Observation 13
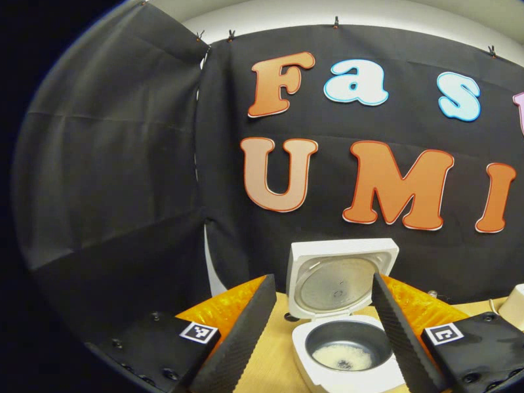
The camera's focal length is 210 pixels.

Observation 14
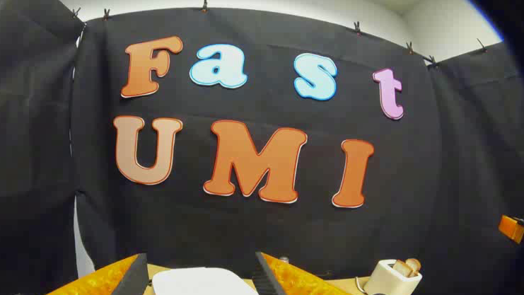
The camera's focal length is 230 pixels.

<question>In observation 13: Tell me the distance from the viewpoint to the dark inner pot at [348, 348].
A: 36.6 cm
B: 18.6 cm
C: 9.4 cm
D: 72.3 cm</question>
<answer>A</answer>
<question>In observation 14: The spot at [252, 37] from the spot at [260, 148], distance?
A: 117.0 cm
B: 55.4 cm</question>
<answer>B</answer>
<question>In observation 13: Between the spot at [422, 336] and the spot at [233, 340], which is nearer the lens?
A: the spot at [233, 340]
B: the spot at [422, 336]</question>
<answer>B</answer>
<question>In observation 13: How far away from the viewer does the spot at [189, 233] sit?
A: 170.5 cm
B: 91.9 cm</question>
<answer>B</answer>
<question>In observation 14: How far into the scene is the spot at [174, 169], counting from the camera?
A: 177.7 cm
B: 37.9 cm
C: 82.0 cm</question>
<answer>C</answer>
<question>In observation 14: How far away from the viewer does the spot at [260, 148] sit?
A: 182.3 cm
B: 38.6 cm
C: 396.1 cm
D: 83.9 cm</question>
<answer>D</answer>
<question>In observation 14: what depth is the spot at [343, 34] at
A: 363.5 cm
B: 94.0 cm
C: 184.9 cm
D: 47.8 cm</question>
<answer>B</answer>
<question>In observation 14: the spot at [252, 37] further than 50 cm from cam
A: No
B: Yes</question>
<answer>B</answer>
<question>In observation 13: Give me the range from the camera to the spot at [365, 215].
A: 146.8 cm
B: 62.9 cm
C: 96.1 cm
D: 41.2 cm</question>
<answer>B</answer>
